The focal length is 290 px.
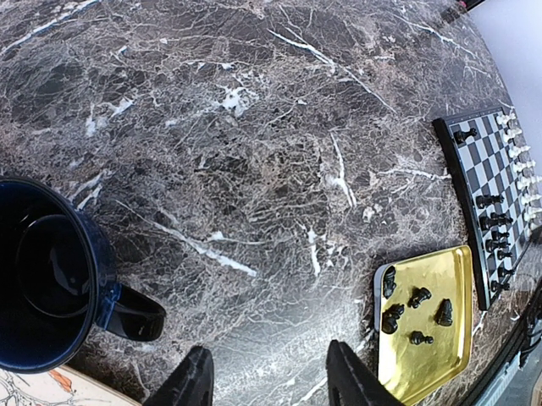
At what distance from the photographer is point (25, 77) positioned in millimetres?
167

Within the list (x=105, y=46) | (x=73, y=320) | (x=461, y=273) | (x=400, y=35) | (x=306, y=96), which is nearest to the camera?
(x=73, y=320)

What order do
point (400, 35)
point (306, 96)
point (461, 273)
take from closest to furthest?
point (306, 96) → point (461, 273) → point (400, 35)

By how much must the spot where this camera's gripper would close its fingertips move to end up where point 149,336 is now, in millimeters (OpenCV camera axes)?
(-56, 8, 28)

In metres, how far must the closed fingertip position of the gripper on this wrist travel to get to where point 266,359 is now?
0.137

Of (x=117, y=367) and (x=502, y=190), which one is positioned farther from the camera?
(x=502, y=190)

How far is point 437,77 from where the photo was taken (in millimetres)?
356

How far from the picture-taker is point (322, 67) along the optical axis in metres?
0.271

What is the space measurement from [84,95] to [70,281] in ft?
0.459

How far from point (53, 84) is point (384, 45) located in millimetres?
371

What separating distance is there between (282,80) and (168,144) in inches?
4.73

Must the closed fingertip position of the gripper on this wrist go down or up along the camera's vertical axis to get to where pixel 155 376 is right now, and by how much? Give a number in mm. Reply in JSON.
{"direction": "down", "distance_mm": 73}

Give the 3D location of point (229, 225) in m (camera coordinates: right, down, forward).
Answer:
(-0.026, 0.016, 0.215)

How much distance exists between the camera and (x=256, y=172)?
0.229 metres

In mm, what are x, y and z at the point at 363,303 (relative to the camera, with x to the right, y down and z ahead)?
(93, 92, 250)

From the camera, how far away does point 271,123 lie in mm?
240

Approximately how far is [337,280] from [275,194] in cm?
9.3

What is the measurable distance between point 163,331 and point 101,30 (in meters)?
0.253

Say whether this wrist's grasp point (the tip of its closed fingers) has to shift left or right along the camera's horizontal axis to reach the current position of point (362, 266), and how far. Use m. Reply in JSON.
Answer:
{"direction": "right", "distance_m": 0.089}

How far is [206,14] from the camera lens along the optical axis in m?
0.233

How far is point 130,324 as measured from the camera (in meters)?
0.114

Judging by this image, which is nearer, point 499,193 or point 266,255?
point 266,255

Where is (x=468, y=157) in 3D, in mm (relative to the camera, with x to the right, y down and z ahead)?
(280, -63, 326)

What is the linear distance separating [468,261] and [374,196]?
0.584ft

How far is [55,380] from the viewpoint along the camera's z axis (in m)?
0.139

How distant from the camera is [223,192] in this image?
217mm
